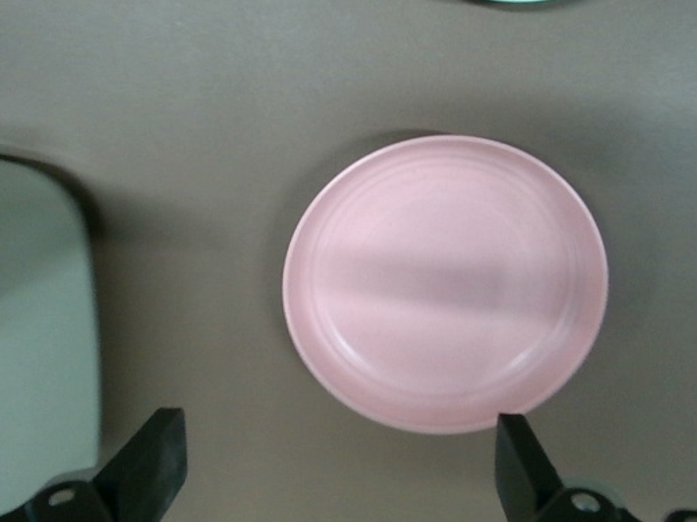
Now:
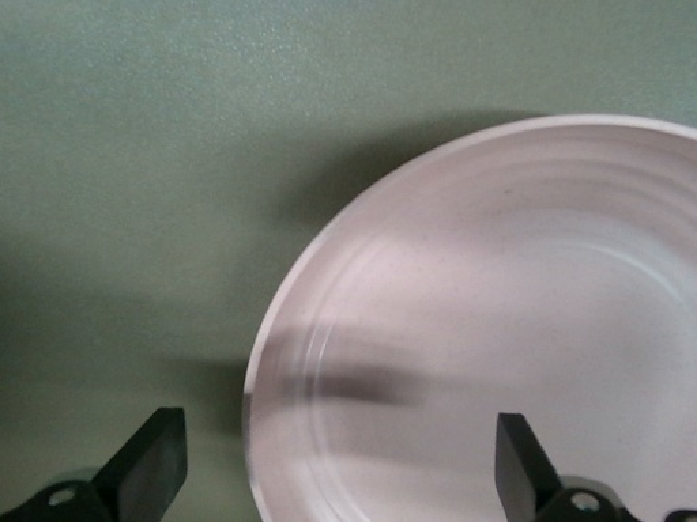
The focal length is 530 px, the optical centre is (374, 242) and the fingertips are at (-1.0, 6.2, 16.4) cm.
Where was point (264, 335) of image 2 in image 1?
[292, 246]
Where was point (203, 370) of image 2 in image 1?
[257, 264]
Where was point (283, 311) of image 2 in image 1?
[303, 231]
